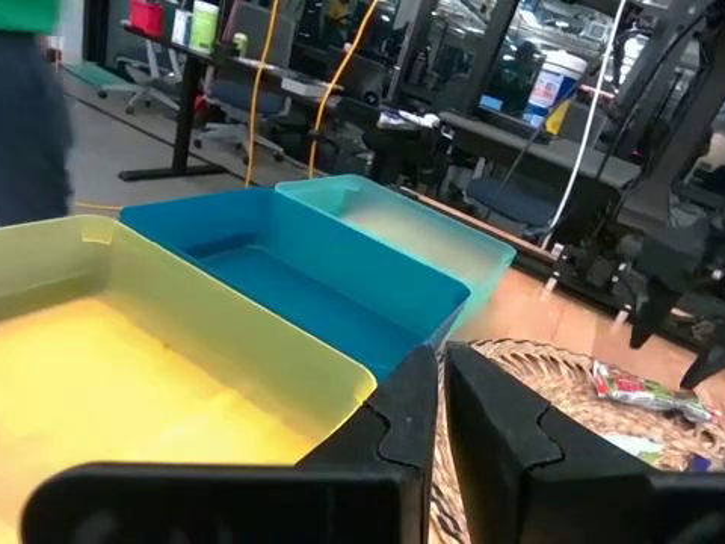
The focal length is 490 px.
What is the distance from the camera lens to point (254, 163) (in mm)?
3482

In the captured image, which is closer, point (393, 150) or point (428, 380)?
point (428, 380)

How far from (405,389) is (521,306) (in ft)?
1.913

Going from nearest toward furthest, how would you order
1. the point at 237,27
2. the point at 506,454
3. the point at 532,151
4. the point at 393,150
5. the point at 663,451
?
1. the point at 506,454
2. the point at 663,451
3. the point at 532,151
4. the point at 393,150
5. the point at 237,27

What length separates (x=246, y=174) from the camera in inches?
130.73

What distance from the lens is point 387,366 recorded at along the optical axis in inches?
16.74

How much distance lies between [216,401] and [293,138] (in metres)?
3.356

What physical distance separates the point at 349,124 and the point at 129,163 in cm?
162.5

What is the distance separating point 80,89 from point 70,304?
4.587 m

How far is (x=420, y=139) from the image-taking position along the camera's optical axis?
2.208m

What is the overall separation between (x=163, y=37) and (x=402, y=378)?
2.783 metres

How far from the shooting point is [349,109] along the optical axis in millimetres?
2073

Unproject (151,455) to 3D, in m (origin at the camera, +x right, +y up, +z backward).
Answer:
(-0.118, -0.103, -0.276)

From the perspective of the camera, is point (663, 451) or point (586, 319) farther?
point (586, 319)

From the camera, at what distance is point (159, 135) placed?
3.689 meters

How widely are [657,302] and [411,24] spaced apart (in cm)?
307.6

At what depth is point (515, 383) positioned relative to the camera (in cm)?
8.0

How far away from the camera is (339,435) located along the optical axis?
0.211 feet

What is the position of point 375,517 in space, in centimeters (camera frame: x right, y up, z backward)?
(0.1, -1.8, -3.5)

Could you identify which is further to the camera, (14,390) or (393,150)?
(393,150)

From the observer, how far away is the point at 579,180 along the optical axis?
98.3 cm

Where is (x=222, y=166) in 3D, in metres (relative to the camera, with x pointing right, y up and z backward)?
(-0.936, 0.705, -3.329)

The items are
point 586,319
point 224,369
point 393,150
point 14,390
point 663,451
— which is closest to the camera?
point 14,390
